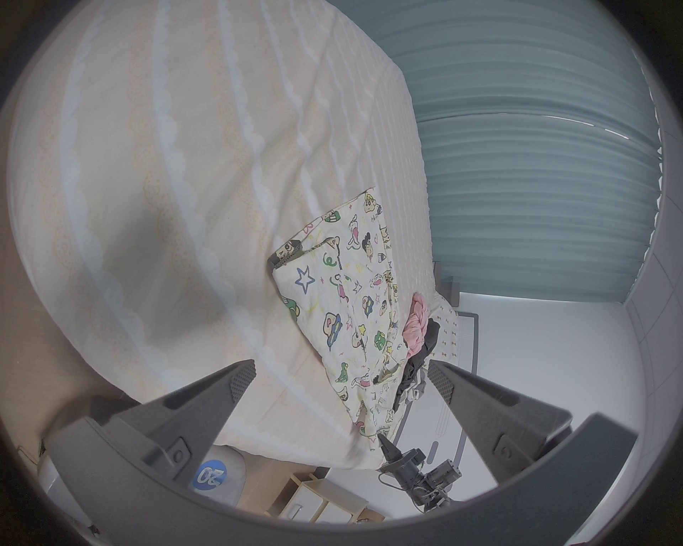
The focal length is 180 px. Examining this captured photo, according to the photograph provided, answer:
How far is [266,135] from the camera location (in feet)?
0.51

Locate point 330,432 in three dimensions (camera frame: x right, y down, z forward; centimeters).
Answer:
(-2.1, 31.7, 29.5)

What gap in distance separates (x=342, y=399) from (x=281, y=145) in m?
0.41

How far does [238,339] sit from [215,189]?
13.3 centimetres

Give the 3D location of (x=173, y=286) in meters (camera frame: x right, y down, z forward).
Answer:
(-0.122, 0.010, 0.105)

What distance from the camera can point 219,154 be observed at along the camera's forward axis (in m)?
0.12

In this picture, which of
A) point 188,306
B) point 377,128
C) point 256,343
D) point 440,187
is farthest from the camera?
point 440,187

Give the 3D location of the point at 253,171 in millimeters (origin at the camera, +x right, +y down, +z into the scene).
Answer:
(-83, -97, 152)

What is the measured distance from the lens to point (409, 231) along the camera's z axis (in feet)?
2.25

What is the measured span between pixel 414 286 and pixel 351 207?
0.62m

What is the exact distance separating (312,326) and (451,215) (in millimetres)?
1599

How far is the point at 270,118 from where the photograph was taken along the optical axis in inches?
6.03

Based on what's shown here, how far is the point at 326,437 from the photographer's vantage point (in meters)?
0.29

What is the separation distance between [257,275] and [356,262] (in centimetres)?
19.5

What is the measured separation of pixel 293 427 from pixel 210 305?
0.22 metres

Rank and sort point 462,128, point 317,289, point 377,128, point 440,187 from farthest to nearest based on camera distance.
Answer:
1. point 440,187
2. point 462,128
3. point 377,128
4. point 317,289

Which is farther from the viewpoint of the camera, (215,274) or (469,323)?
(469,323)

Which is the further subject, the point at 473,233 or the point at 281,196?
the point at 473,233

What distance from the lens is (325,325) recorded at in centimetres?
20.9

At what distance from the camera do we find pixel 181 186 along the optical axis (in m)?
0.10

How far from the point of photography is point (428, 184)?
4.227ft

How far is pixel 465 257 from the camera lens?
62.34 inches
